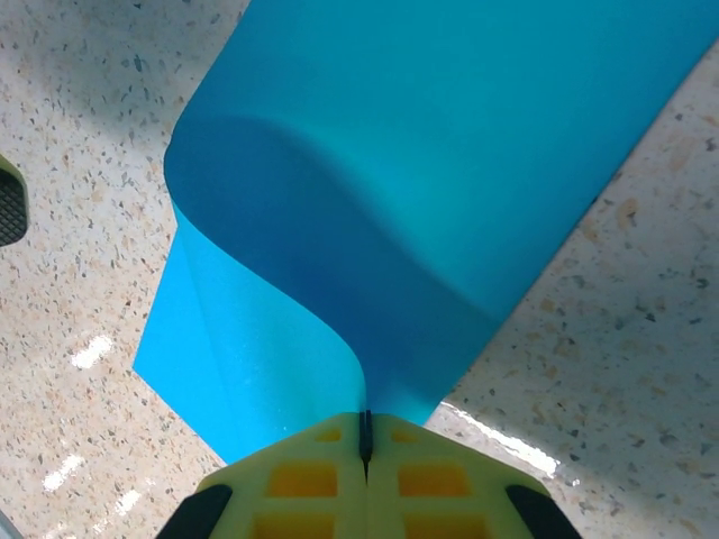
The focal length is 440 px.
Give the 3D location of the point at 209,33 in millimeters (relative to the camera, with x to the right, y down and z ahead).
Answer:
(-42, -66, 120)

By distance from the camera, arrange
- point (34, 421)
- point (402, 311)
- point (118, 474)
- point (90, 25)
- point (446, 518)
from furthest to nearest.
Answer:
point (34, 421) > point (118, 474) > point (90, 25) > point (402, 311) > point (446, 518)

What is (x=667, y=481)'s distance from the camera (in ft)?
0.289

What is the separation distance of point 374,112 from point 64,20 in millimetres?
122

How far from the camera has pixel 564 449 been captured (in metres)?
0.097

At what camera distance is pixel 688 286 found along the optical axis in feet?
0.265

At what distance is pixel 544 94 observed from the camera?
8.5cm

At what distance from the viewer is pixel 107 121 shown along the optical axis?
0.145 meters

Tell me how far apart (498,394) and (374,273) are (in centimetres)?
4.1

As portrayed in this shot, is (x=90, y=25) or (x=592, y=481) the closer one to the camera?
(x=592, y=481)

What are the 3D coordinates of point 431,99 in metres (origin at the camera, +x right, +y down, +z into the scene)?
(0.015, -0.038, 0.095)

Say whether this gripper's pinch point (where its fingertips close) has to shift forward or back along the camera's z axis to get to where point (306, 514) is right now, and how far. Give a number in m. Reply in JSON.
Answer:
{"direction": "back", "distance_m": 0.036}

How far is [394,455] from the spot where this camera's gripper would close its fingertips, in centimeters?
2.3

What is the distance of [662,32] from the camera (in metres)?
0.076

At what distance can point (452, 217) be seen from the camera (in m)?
0.098

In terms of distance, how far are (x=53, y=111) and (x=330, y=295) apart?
0.423ft

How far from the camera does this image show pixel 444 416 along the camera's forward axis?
0.356 ft

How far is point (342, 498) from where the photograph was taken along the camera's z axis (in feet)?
0.195

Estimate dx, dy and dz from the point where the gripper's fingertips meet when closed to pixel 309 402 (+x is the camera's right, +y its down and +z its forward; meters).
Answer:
(-0.016, 0.002, 0.033)

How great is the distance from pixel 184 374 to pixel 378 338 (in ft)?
0.254

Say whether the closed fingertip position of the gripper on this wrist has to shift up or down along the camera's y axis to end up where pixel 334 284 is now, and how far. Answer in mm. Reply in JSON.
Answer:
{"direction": "up", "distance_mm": 32}

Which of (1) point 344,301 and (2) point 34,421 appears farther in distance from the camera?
(2) point 34,421

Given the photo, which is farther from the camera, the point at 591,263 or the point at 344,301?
the point at 344,301

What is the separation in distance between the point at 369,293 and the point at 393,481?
53mm

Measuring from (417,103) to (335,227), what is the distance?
3.5 cm

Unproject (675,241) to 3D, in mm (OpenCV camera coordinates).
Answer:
(58, -6, 80)

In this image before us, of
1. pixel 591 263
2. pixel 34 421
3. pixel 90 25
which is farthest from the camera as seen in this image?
pixel 34 421
